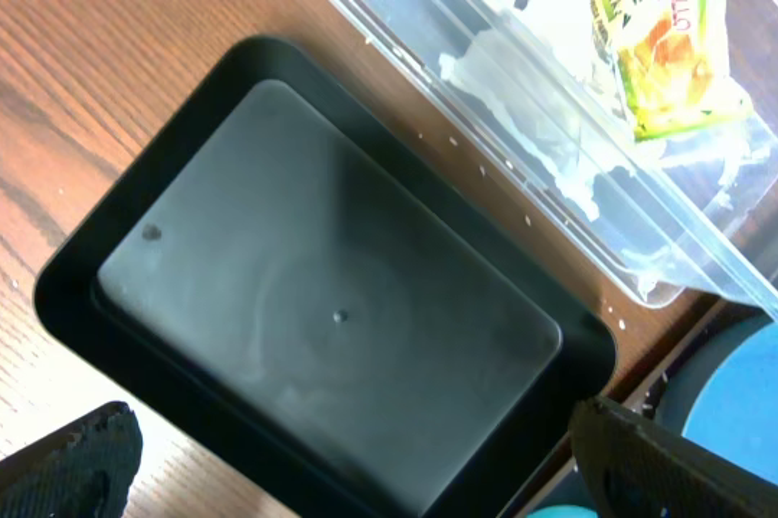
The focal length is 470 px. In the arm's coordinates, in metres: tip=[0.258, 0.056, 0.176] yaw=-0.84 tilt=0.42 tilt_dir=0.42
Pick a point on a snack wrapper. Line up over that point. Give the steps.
Snack wrapper: pixel (660, 36)
Spot straight below the gripper: (307, 300)
Error right in the picture ≈ 0.176 m
Error up in the picture ≈ 0.142 m
Picture right, in the arm's axes = (cos(yaw), sin(yaw)) = (cos(-0.84), sin(-0.84)) = (0.667, -0.745)
Picture up, in the arm's axes = (-sin(yaw), cos(yaw)) = (0.745, 0.667)
Move = error right × picture right + error up × picture up = 0.176 × (0.667, -0.745) + 0.142 × (0.745, 0.667) = (0.223, -0.036) m
Target = tip + move = (0.258, 0.056) + (0.223, -0.036) = (0.481, 0.020) m
Distance to move = √(0.223² + (-0.036)²) = 0.226 m
Lined up before the move (within 0.02 m)? 0.226 ≥ 0.02, so no
